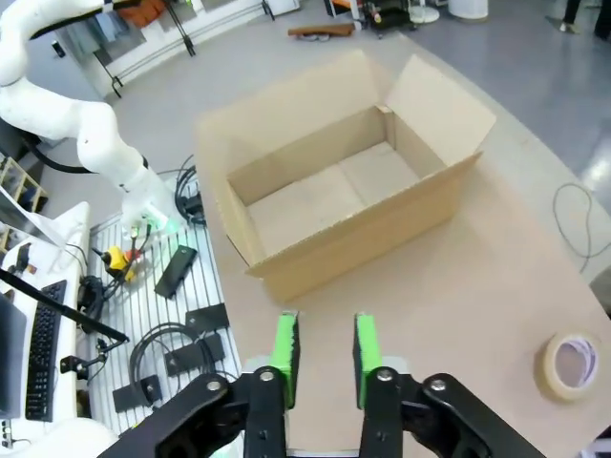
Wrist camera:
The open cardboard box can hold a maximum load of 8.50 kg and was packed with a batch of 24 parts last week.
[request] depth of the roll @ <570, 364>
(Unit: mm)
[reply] 394
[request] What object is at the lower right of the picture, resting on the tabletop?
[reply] A roll of tape
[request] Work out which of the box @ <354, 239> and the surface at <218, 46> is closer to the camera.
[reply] box @ <354, 239>
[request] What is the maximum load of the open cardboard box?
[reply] The open cardboard box can hold a maximum load of 8.50 kg.
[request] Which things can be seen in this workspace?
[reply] Cardboard box, tape roll, white robot arm, keyboard, cables, black gripper
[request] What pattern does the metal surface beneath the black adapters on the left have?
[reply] Parallel grooves or stripes
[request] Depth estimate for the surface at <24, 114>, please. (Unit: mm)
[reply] 515
